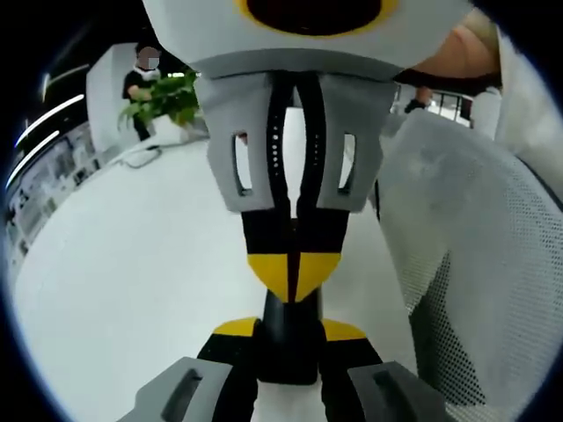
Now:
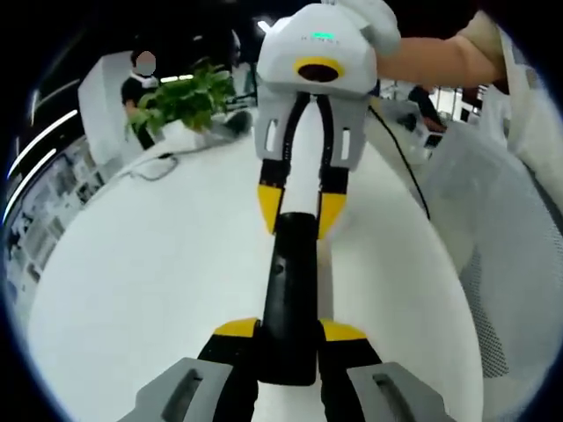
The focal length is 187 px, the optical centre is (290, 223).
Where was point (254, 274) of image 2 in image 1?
[178, 246]
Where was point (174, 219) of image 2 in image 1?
[139, 200]
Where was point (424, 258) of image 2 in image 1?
[355, 251]
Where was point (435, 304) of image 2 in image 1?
[355, 305]
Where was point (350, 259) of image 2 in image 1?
hidden
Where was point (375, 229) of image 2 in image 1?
hidden
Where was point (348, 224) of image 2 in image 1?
hidden
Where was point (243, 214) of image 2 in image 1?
[190, 198]
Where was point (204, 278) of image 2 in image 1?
[143, 246]
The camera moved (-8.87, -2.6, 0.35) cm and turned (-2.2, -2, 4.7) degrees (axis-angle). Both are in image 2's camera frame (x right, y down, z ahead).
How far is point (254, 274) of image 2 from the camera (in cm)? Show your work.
Same point in image 1: (178, 246)
Lens distortion: too large to triangulate
Depth by eye ~ 20.1 cm
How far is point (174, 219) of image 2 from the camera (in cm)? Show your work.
Same point in image 1: (139, 200)
Lens distortion: too large to triangulate
Depth by eye ~ 28.8 cm
